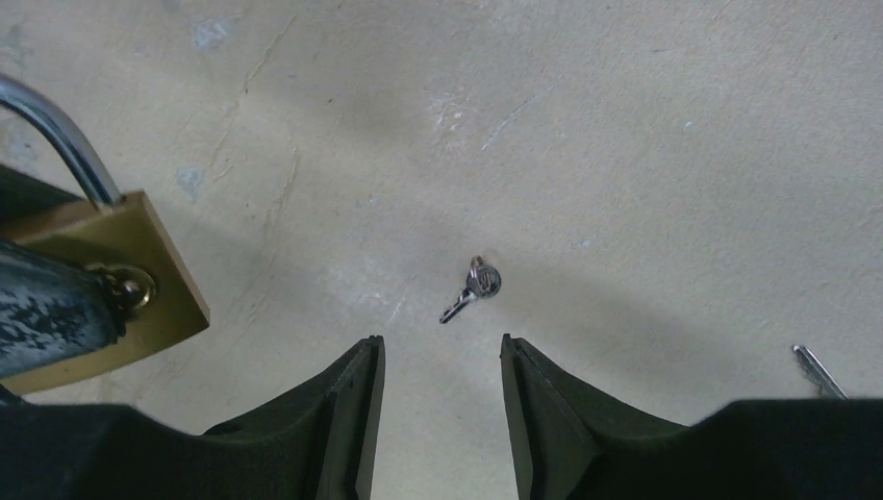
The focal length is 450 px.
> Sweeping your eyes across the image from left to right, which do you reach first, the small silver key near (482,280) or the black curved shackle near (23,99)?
The black curved shackle
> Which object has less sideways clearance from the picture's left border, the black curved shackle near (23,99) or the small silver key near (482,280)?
The black curved shackle
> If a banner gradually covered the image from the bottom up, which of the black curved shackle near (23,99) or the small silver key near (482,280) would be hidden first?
The small silver key
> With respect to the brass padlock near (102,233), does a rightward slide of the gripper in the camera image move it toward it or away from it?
Away from it
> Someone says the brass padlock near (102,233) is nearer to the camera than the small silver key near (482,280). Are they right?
Yes
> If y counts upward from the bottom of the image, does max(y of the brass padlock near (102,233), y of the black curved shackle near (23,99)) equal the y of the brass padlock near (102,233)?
No
